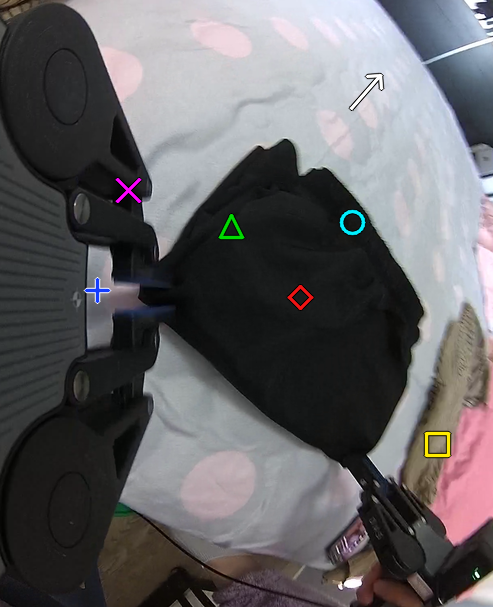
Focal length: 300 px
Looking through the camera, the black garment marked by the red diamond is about 0.195 m away.
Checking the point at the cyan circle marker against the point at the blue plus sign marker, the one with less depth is the point at the blue plus sign marker.
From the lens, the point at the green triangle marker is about 0.171 m away.
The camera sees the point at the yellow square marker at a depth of 0.437 m.
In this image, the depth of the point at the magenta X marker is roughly 0.081 m.
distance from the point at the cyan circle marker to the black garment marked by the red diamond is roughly 0.081 m
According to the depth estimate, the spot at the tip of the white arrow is 0.462 m from the camera.
